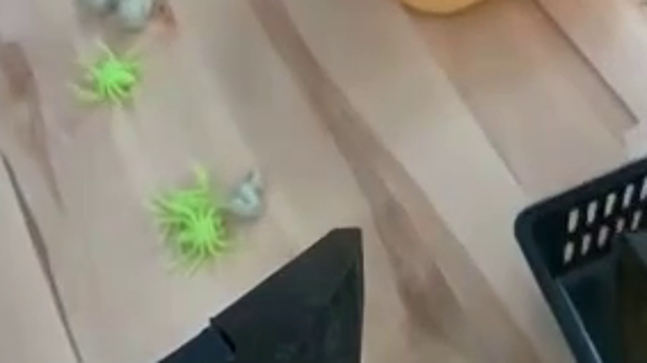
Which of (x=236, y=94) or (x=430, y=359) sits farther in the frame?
(x=236, y=94)

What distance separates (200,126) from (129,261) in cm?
6.0

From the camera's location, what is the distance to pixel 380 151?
298 mm

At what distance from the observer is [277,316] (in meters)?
0.079

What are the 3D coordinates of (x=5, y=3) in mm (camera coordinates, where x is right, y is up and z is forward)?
(-141, 81, 353)

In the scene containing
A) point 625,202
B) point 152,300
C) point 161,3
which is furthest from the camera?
point 161,3

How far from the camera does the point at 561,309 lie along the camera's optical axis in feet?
0.722

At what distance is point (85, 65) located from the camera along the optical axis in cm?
33.4

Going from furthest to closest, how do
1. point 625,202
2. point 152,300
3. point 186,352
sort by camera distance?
1. point 152,300
2. point 625,202
3. point 186,352

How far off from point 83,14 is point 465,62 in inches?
6.72

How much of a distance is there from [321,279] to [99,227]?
0.234 metres

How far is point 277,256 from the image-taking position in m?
0.289

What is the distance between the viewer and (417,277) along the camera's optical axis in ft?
0.911

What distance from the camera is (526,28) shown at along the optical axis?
30.7cm

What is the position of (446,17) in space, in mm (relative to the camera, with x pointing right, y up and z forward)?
(54, 71, 315)

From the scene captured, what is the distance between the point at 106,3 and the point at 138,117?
61 mm

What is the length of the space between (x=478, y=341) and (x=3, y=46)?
240mm

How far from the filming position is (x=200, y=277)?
292 mm

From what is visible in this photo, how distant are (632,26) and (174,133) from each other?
0.648 ft

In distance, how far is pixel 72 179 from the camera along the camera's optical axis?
1.034ft

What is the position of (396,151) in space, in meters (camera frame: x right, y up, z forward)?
(0.030, 0.012, 0.297)

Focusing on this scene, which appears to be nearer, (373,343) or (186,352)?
(186,352)

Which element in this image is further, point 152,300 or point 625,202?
point 152,300
